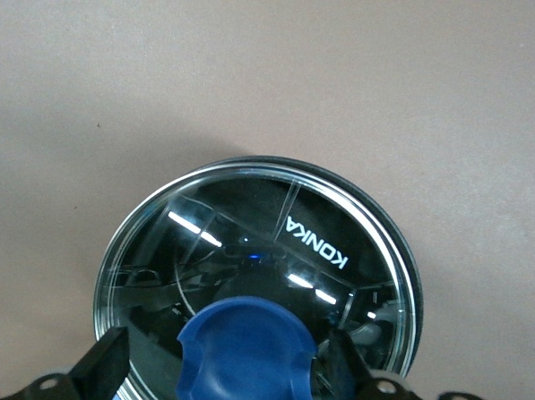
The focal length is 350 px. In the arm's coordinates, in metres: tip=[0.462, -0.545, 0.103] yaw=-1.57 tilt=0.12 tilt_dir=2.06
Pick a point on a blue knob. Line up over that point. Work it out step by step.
Blue knob: pixel (248, 362)
Where the gripper would land: (229, 349)
Gap right in the image ≈ 0.012 m
Gap up in the image ≈ 0.007 m, ignoring height (the point only appears below the landing spot because of the viewpoint)
Image right, in the arm's axes = (cos(yaw), sin(yaw)) = (cos(-1.57), sin(-1.57)) = (0.001, -1.000)
Image up, in the arm's axes = (-sin(yaw), cos(yaw)) = (1.000, 0.001)
Move = gap right × image right + gap up × image up = 0.012 × (0.001, -1.000) + 0.007 × (1.000, 0.001) = (0.007, -0.012) m
Goal = tip + move = (0.462, -0.545) + (0.007, -0.012) = (0.469, -0.557) m
Length of the move = √(0.007² + (-0.012)²) = 0.014 m
Lined up already (within 0.02 m)? 0.014 < 0.02, so yes
